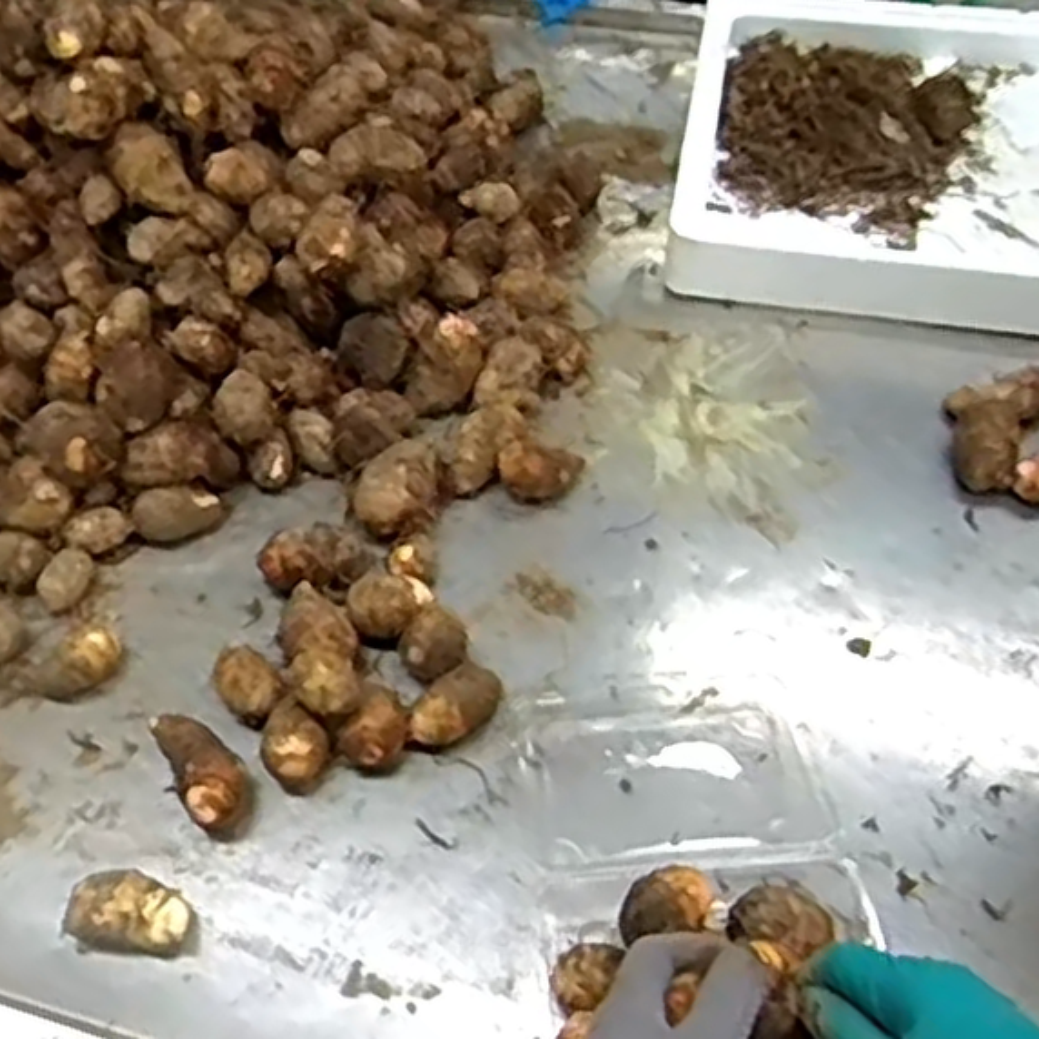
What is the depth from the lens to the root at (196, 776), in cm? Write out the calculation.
Opposite edges: (166, 713), (231, 837)
True size parallel to the image plane ≈ 8.3 cm
Size in pixels = √((231 - 166)² + (837 - 713)²) = 140 px
Focal length ≈ 1180 px
Depth = focal length · true size / size in pixels = 1180 · 8.3 / 140 = 70.0 cm
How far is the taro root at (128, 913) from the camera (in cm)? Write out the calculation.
Opposite edges: (66, 905), (195, 918)
True size parallel to the image plane ≈ 7.3 cm
Size in pixels = √((195 - 66)² + (918 - 905)²) = 130 px
Depth = focal length · true size / size in pixels = 1180 · 7.3 / 130 = 66.3 cm
